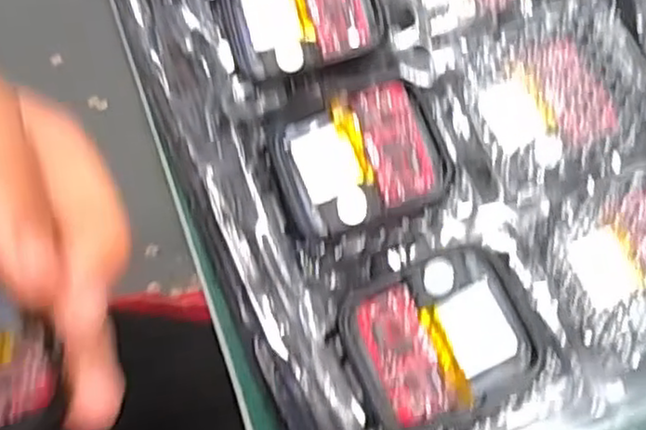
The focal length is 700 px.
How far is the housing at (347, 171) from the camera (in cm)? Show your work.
Endpoints: (279, 191), (434, 139)
True span ≈ 4.2 cm
Apparent span = √((434 − 279)² + (191 − 139)²) = 163 px
Depth = focal length × true span ÷ apparent span = 700 × 4.2 ÷ 163 = 18.0 cm
